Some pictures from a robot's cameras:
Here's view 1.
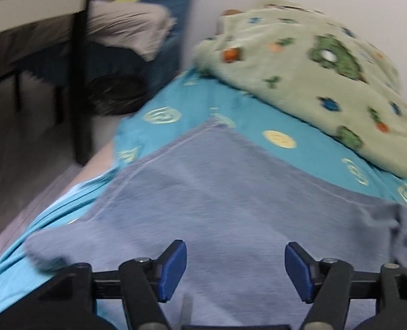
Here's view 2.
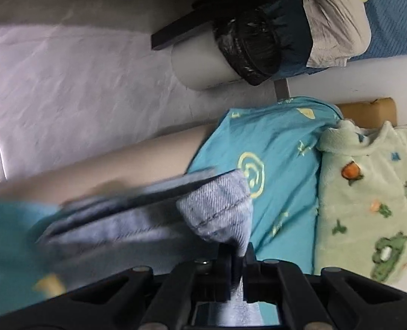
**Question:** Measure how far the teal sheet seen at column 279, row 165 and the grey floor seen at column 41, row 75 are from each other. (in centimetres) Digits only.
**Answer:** 56.6

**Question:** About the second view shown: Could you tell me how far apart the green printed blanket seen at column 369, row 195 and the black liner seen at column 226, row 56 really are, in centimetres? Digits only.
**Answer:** 51.5

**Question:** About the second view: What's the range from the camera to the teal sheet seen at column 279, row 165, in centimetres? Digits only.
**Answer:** 51.3

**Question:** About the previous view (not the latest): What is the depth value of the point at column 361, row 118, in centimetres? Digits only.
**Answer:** 65.3

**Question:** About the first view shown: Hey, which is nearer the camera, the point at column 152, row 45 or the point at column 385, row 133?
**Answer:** point at column 385, row 133

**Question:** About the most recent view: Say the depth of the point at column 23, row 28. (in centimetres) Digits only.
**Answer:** 50.3

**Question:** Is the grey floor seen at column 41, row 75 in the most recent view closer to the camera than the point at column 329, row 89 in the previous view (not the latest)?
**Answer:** Yes

